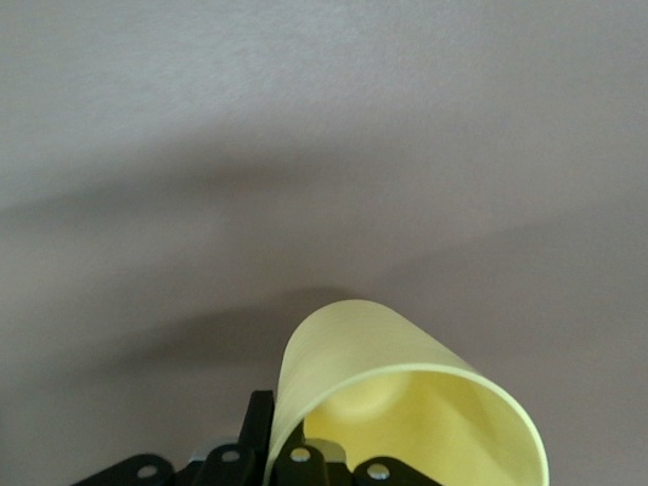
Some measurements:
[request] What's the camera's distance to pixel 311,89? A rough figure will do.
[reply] 20cm.
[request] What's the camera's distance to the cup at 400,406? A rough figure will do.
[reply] 20cm.
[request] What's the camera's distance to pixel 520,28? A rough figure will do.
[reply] 21cm.
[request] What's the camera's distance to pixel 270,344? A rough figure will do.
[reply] 23cm.
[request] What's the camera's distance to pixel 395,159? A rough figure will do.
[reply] 21cm.
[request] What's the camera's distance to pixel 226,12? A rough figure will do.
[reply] 19cm.
